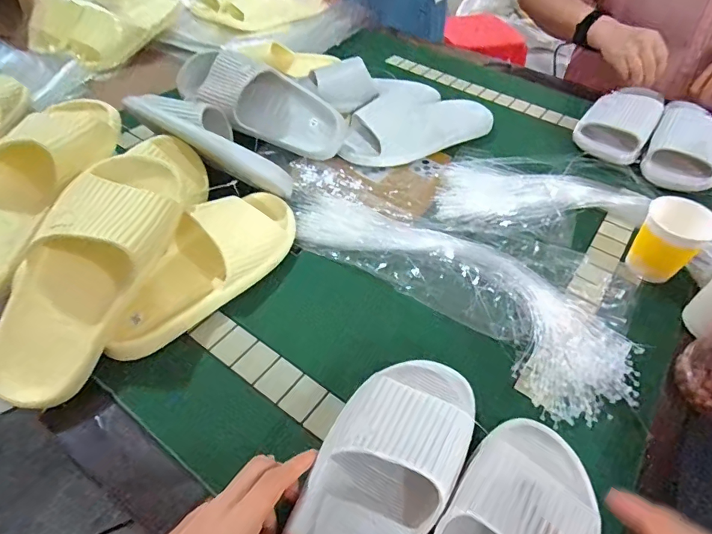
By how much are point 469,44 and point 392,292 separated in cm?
131.3

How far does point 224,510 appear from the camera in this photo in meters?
0.293

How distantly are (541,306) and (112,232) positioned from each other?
17.18 inches

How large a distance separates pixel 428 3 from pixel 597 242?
75.2 centimetres

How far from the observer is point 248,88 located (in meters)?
0.617

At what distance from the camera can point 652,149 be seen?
644mm

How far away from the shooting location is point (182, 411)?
442mm

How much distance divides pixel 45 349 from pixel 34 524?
0.950 metres

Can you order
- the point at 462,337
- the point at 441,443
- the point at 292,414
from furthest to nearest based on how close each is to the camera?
the point at 462,337 → the point at 292,414 → the point at 441,443

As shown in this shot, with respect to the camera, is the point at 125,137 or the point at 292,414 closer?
the point at 292,414

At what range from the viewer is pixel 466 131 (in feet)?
2.279

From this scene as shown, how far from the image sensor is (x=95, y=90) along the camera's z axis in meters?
0.830

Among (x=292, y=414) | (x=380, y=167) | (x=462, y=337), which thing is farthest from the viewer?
(x=380, y=167)

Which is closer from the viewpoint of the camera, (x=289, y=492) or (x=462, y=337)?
(x=289, y=492)

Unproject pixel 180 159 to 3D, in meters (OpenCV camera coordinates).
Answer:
(-0.224, -0.138, 0.570)

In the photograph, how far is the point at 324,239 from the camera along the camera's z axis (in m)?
0.536

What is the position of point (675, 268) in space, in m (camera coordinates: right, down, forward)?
(0.367, 0.002, 0.489)

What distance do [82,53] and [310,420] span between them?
0.847 m

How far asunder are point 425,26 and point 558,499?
1039 mm

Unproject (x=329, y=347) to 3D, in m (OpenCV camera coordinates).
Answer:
(-0.027, 0.084, 0.457)

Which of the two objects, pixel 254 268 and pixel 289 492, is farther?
pixel 254 268

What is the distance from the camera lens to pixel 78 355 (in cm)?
40.7

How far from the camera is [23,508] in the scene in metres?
1.043
